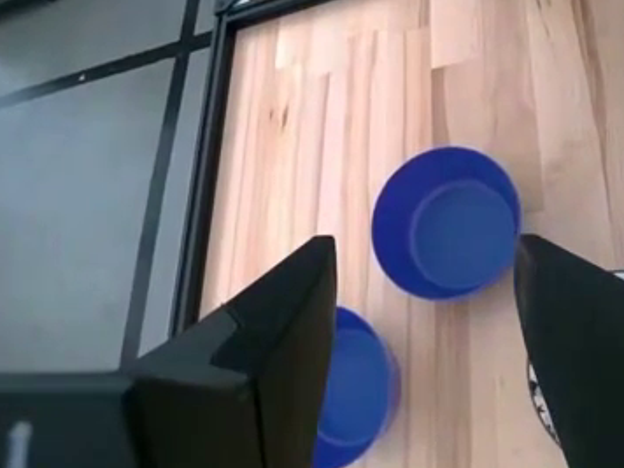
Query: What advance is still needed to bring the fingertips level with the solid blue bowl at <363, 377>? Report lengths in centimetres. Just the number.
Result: 28
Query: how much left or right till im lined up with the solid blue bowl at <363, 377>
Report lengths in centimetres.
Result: 2 to the left
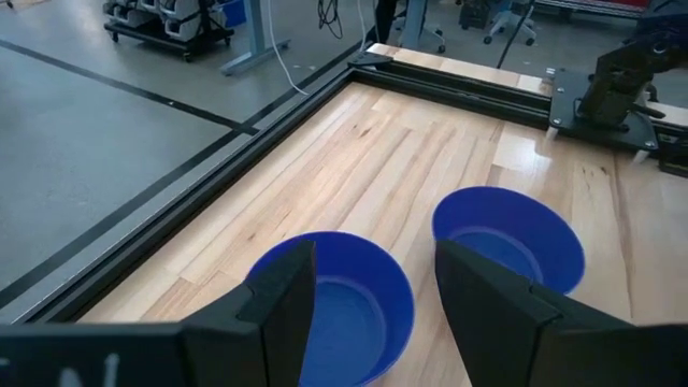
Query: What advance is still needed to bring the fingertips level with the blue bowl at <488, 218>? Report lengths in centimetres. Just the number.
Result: 21
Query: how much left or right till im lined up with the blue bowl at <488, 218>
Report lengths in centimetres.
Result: 13 to the right
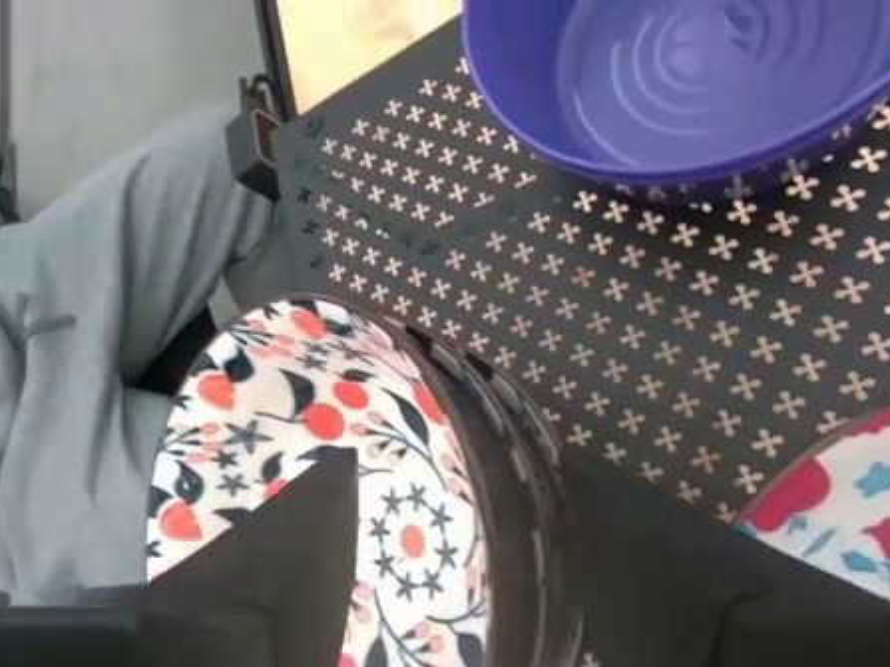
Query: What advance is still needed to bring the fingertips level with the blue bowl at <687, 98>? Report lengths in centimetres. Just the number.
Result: 11
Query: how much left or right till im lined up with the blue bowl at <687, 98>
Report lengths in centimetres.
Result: 7 to the right
